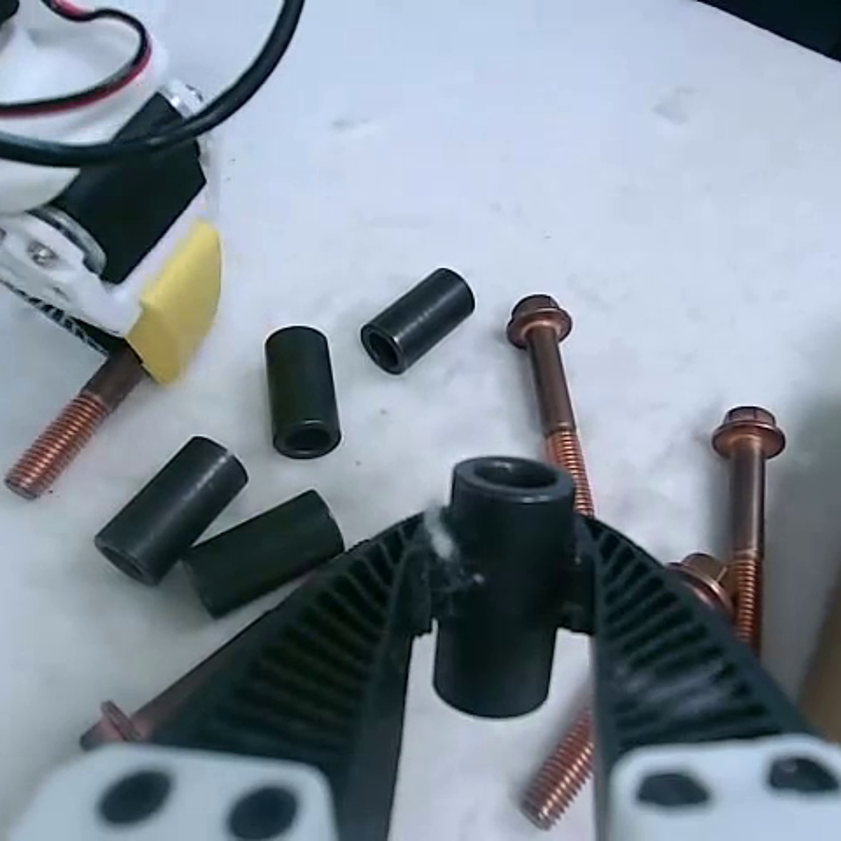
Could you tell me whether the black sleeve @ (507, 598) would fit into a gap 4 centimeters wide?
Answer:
yep
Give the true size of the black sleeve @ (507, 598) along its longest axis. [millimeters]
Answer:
42 millimeters
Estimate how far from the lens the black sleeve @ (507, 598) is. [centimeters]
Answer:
12.3 centimeters
